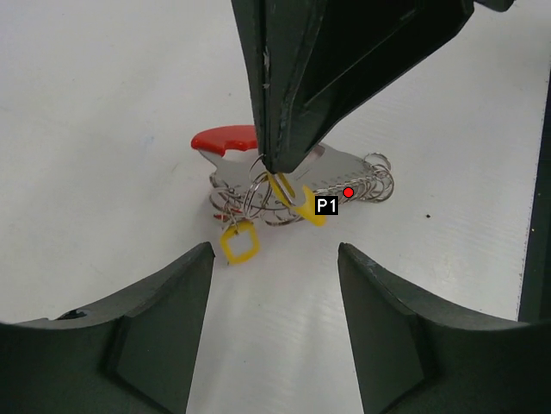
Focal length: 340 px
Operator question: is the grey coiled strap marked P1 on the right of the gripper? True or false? True
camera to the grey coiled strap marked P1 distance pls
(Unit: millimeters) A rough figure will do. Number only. 242
